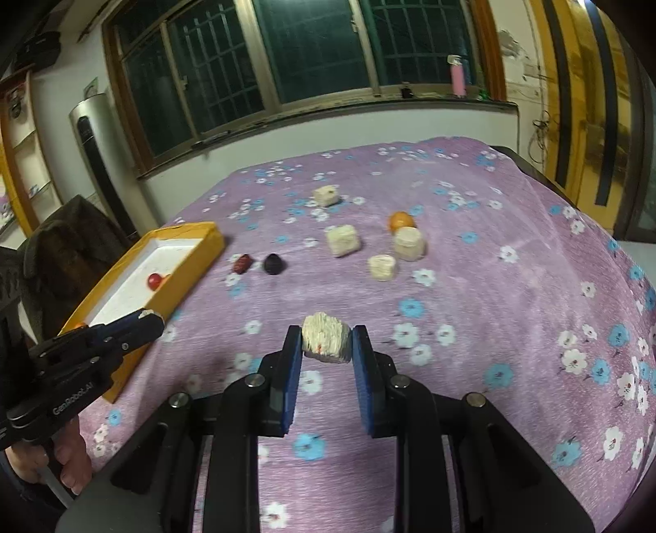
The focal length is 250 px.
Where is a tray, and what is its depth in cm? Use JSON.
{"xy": [193, 263], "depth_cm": 30.9}
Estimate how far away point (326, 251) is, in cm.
30.4
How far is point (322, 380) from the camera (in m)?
0.18
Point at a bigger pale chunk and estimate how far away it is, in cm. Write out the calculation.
Location: (327, 337)
Edges: (302, 337), (350, 337)
Size in pixels = 350 − 302 = 48 px
Physical size ≈ 2.1 cm
Distance from the camera = focal length × physical size / size in pixels = 250 × 2.1 / 48 = 10.9 cm
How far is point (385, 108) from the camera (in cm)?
104.1
